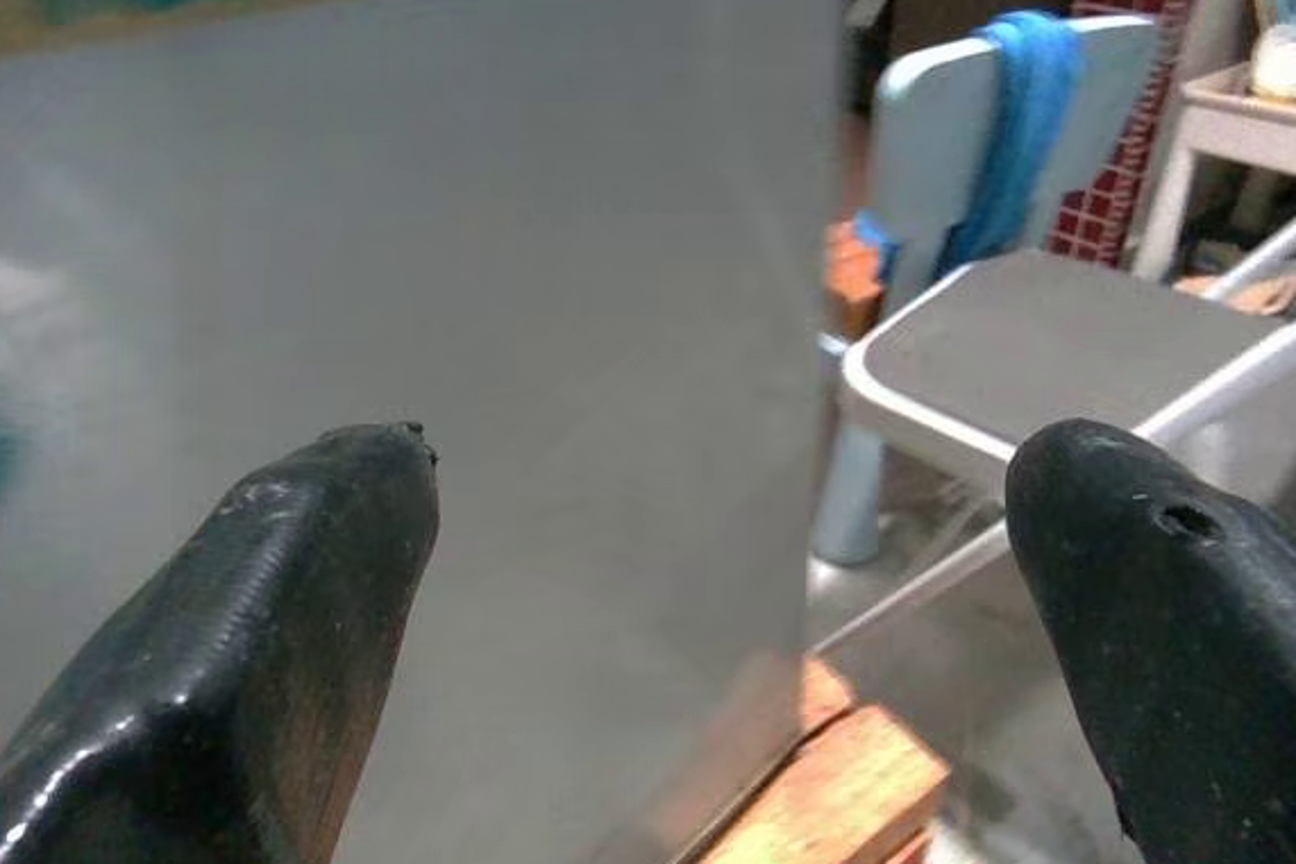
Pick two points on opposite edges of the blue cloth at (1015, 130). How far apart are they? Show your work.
True size ≈ 24.9 cm
Edges: (994, 255), (1036, 11)
Apparent size = √((1036 − 994)² + (255 − 11)²) = 248 px
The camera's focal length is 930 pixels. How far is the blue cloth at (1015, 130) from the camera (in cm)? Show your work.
Distance from the camera = focal length × true size ÷ apparent size = 930 × 24.9 ÷ 248 = 93.4 cm
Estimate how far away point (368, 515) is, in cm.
8.3
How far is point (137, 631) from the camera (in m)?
0.063
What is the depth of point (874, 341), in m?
0.896
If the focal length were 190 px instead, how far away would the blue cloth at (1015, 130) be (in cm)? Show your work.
Distance from the camera = focal length × true size ÷ apparent size = 190 × 24.9 ÷ 248 = 19.1 cm
